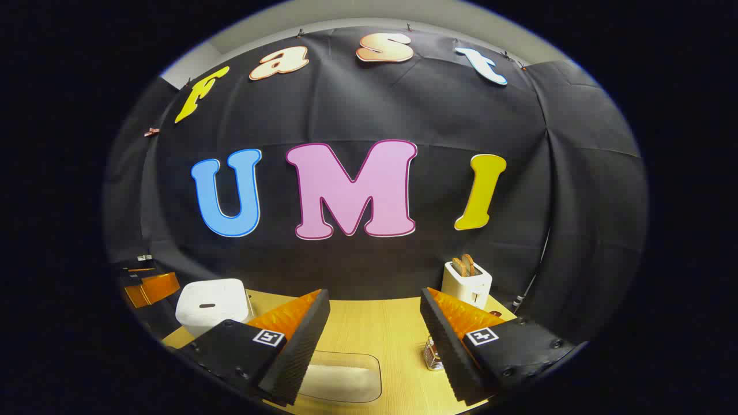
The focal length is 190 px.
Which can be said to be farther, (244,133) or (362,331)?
(362,331)

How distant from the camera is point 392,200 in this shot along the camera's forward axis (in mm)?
527

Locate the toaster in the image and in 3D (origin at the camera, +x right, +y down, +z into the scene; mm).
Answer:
(467, 283), at (306, 258, 486)

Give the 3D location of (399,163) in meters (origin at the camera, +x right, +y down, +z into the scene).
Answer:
(0.081, -0.153, 0.498)

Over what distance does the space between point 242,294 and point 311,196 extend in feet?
1.265

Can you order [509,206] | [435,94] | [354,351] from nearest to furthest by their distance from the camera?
1. [354,351]
2. [435,94]
3. [509,206]

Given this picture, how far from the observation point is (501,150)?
0.506m

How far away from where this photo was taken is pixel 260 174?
18.85 inches

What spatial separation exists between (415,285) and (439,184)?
0.435m

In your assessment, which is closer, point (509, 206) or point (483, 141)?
point (483, 141)

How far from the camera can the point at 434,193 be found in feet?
1.776

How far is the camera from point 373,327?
0.501 m

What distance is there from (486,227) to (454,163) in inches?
12.07

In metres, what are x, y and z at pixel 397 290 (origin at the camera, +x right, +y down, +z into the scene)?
(0.104, 0.343, 0.647)

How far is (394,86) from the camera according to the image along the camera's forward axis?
435mm

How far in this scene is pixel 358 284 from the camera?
2.029 ft

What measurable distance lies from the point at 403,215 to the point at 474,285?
0.349 m

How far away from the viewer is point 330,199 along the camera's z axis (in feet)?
1.688

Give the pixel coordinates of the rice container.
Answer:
(346, 378)

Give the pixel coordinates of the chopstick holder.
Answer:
[433, 355]
